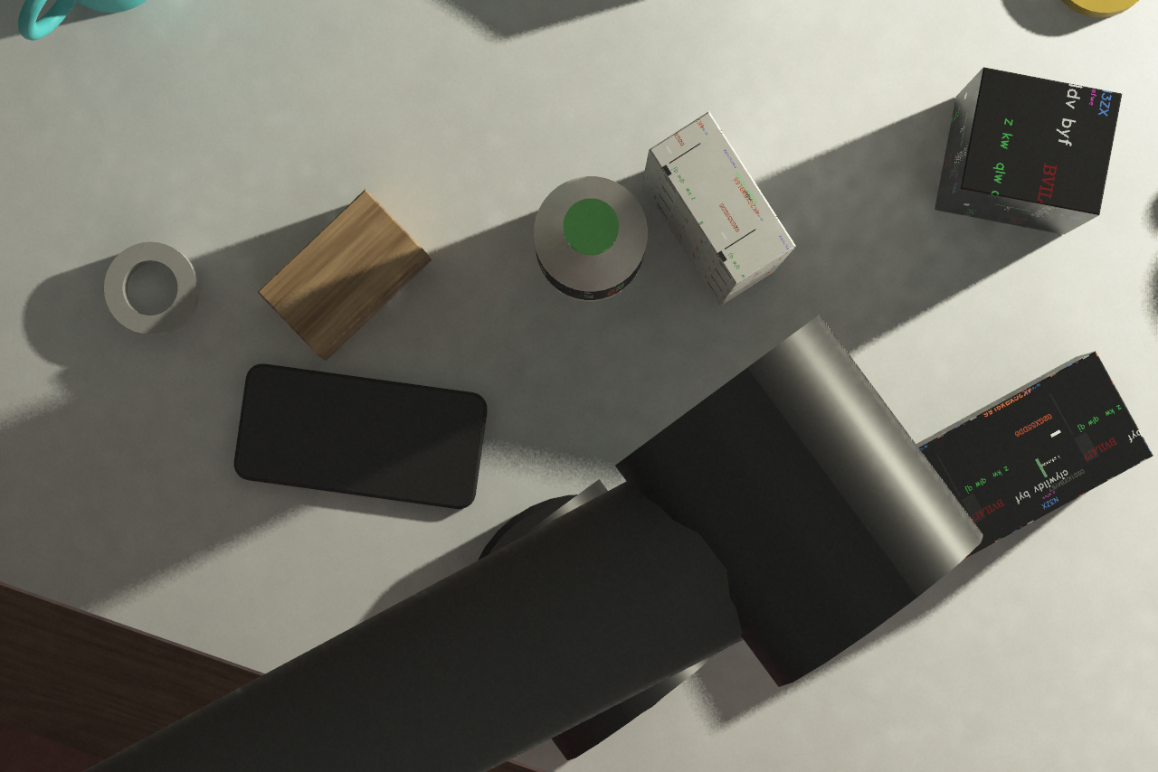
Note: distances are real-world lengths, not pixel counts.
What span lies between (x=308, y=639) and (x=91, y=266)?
0.253 metres

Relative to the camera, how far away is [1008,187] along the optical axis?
178.3 centimetres

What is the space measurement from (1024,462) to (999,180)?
0.165 m

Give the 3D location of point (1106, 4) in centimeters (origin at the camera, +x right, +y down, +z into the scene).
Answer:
(30.6, -22.2, 189.9)

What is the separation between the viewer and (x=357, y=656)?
1.340 metres

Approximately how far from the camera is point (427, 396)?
1.902m

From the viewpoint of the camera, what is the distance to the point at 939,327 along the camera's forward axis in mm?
1912

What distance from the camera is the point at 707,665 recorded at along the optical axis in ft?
6.250

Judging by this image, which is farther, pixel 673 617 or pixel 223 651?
pixel 223 651

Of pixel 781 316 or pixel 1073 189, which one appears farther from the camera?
pixel 781 316

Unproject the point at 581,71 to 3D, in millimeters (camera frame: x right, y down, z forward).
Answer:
(1, -184, 1917)

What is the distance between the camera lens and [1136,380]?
1.911 meters

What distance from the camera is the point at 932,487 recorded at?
1296 millimetres

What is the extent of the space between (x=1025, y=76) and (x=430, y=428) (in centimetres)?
40.0

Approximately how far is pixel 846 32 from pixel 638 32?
0.122m

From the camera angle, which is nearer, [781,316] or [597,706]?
[597,706]

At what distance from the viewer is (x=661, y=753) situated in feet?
6.244
